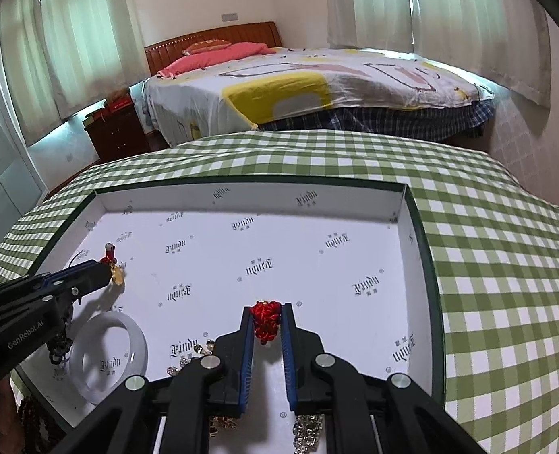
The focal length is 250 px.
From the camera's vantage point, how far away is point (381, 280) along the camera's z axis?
0.483ft

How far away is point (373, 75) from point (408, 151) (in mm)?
402

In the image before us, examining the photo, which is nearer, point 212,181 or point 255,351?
point 255,351

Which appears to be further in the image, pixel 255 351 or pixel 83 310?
pixel 83 310

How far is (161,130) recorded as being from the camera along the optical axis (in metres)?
1.373

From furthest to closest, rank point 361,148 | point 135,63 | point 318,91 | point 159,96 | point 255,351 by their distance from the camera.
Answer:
1. point 135,63
2. point 159,96
3. point 318,91
4. point 361,148
5. point 255,351

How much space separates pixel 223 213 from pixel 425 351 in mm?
185

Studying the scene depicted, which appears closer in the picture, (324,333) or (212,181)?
(324,333)

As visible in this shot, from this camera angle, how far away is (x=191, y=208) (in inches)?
8.81

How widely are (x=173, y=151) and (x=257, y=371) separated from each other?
359 millimetres

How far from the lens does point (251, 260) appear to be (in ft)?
0.565

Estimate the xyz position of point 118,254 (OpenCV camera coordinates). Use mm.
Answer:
(-150, 22, 195)

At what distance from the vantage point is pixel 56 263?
0.182m

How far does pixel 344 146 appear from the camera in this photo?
0.342 metres

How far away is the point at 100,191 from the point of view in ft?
0.782

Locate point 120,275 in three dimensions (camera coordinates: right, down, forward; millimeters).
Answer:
(-124, 35, 161)

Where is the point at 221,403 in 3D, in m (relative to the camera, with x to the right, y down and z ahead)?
(-0.016, 0.050, 0.055)

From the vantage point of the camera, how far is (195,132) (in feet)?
1.894

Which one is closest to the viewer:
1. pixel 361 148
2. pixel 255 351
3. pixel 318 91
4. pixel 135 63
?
pixel 255 351

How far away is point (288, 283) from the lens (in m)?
0.154

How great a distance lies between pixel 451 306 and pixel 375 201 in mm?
95

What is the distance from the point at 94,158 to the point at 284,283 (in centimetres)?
258.1

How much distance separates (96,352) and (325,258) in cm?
17.9
